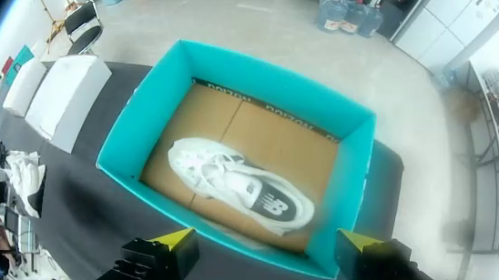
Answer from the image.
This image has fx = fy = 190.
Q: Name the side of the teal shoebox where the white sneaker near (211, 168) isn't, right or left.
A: right
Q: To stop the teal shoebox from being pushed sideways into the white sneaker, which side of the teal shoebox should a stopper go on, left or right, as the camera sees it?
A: left
